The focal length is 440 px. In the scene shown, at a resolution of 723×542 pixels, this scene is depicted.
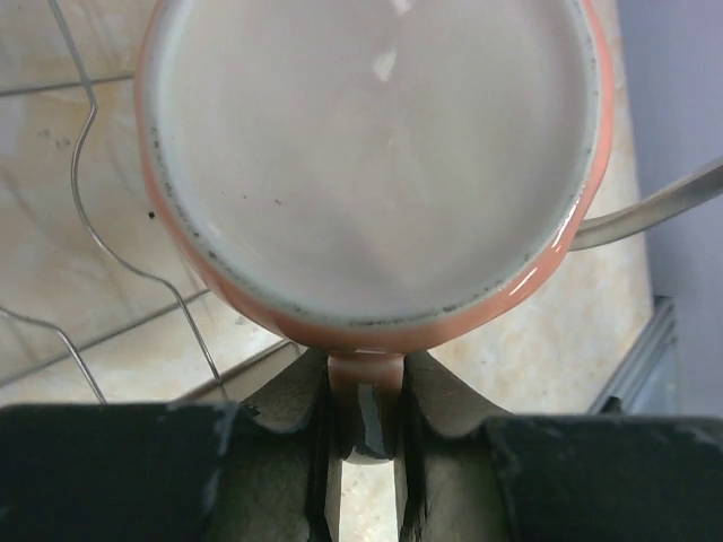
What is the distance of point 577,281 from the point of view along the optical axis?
0.468m

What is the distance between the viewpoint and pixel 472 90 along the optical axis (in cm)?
7.1

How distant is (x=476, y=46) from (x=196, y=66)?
1.77 inches

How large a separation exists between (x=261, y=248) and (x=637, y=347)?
0.656 meters

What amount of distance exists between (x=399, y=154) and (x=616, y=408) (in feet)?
1.927

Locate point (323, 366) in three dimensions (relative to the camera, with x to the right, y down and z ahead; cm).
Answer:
(-1.0, 2.1, 10.0)

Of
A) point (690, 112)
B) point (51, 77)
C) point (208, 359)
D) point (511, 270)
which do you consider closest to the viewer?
point (511, 270)

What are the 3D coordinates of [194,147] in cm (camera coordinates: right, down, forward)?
(-2.7, -2.0, 7.0)

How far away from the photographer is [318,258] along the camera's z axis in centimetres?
7.1

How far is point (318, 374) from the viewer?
0.095 m

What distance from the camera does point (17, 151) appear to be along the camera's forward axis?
17.1 cm

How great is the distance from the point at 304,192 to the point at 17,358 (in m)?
0.174

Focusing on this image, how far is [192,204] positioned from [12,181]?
153 mm

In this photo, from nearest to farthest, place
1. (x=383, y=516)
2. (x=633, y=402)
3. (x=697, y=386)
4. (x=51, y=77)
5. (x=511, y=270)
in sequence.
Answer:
(x=511, y=270), (x=51, y=77), (x=383, y=516), (x=633, y=402), (x=697, y=386)

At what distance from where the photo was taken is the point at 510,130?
0.232 ft

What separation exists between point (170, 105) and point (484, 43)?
5.1 centimetres

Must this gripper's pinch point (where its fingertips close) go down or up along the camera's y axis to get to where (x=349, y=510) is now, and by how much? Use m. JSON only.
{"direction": "down", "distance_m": 0.140}

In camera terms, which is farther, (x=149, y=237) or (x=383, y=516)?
(x=383, y=516)

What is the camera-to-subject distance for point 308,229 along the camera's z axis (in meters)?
0.071

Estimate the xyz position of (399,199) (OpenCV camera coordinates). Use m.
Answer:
(0.005, -0.012, 0.071)

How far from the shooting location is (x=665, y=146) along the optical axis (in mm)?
553

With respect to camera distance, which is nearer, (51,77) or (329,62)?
(329,62)

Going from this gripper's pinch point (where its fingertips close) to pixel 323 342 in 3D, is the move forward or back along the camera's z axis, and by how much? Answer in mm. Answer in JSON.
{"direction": "back", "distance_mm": 77}

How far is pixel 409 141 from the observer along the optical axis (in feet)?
0.234

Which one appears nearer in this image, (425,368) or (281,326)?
(281,326)

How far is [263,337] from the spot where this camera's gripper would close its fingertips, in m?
0.111

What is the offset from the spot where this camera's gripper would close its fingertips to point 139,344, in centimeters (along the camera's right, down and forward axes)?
(-10.7, 1.5, 5.4)
